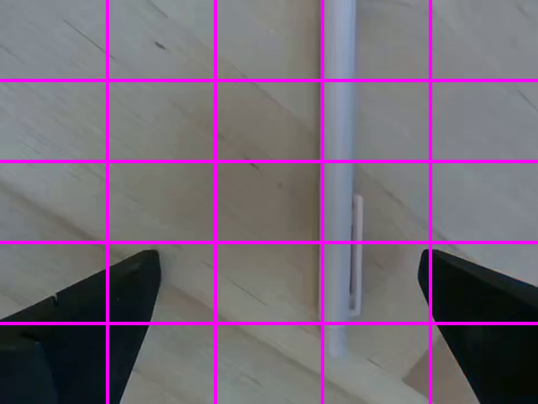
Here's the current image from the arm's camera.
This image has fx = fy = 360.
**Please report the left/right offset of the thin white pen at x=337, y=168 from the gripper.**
Right: 0.014 m

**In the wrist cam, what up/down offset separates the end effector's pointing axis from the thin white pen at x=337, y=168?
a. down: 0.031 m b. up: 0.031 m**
b

